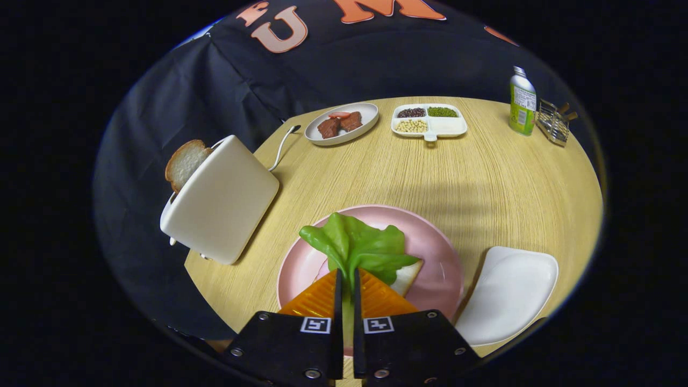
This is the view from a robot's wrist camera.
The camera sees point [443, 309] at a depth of 4.5 inches.
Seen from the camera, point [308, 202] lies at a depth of 11.8 inches.
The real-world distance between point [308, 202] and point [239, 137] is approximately 33.9 inches.
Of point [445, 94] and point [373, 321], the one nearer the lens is point [373, 321].
